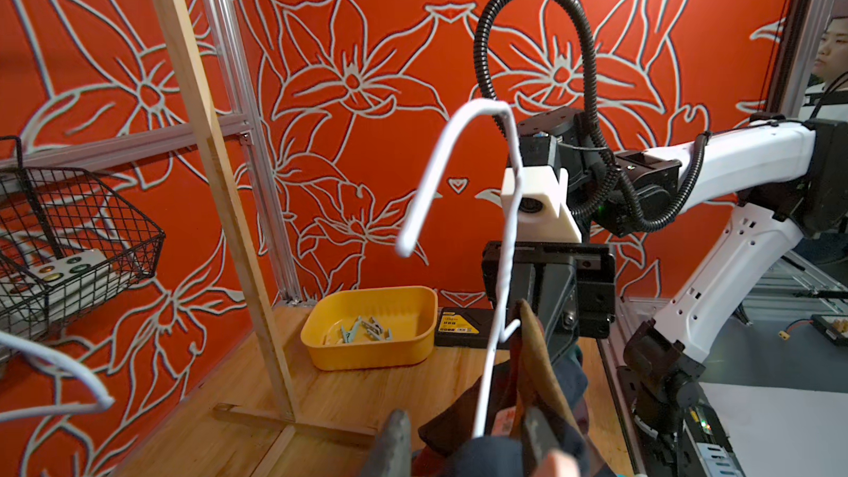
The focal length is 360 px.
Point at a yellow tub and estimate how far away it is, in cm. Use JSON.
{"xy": [404, 308], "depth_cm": 77.2}
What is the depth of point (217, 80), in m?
0.691
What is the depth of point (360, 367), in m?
0.647
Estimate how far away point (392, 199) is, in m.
0.805
